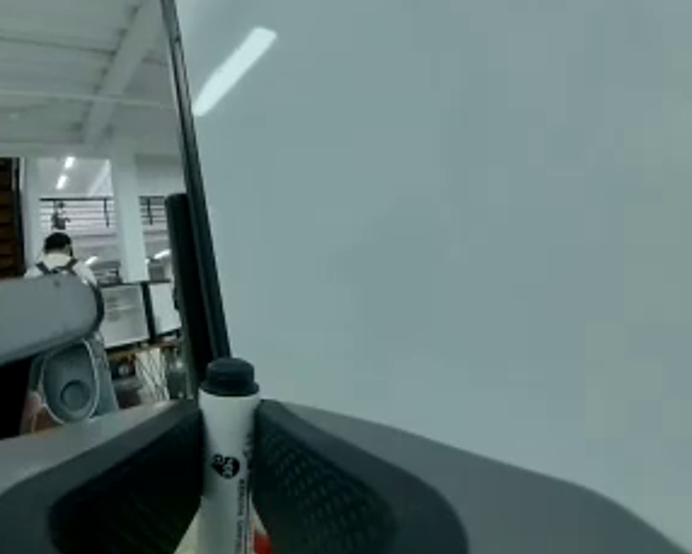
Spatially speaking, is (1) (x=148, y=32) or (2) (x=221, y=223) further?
(1) (x=148, y=32)

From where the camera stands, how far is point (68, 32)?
1.430 metres

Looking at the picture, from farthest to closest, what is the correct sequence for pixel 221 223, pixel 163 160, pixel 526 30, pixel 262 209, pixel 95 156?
pixel 163 160
pixel 95 156
pixel 221 223
pixel 262 209
pixel 526 30

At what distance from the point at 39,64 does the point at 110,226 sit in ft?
4.633

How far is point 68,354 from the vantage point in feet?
0.391

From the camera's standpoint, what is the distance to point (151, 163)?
8.873 ft

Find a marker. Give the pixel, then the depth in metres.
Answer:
(228,526), 0.101 metres

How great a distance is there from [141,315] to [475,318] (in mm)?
2471

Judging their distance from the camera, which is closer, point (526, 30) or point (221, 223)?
point (526, 30)

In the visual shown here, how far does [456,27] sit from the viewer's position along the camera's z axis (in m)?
0.101

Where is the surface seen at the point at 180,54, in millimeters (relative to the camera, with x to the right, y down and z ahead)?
(-107, -154, 204)

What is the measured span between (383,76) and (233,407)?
0.391 feet

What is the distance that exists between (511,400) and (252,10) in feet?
0.657

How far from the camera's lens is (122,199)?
253.7 cm

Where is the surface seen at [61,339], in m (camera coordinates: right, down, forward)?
(-0.101, 0.026, 0.106)

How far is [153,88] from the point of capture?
7.403 ft

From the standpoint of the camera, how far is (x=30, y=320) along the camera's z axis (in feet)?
0.319

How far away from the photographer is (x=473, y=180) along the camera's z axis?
0.110m
